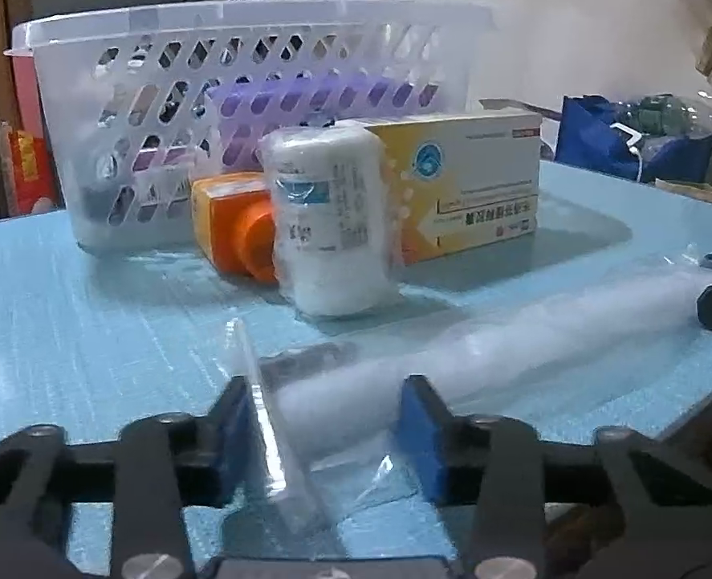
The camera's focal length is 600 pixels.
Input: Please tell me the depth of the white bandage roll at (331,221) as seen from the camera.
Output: 8.7 in.
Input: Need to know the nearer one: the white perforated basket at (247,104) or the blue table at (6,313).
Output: The blue table.
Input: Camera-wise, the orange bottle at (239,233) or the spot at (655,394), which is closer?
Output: The spot at (655,394).
